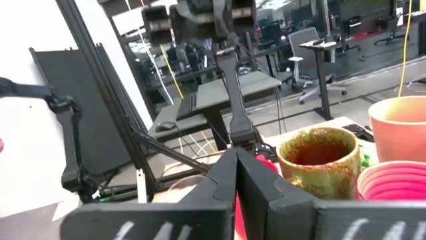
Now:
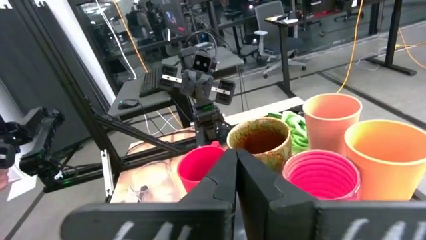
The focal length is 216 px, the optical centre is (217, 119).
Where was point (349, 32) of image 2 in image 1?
[393, 54]
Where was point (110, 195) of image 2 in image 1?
hidden
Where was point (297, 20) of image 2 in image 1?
[335, 43]
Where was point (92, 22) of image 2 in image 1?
[137, 59]
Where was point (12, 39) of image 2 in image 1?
[72, 74]
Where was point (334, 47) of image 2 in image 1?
[378, 71]
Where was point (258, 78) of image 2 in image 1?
[294, 104]
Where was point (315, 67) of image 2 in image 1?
[358, 91]
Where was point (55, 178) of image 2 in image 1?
[93, 197]
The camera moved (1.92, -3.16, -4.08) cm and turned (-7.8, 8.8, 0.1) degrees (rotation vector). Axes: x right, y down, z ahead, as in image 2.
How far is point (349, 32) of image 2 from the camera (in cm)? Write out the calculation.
Match in image 1: (393, 54)
Lens distortion: small
Corrected for the turn = (393, 54) rotated by (7.8, -8.8, -0.1) degrees = (350, 29)
Parallax in y = 29 - 32 = -3 px, too small to triangulate
Depth by eye ≈ 382.0 cm
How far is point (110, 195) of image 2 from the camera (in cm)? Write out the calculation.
Match in image 1: hidden, so can't triangulate
Depth by eye ≈ 70.1 cm
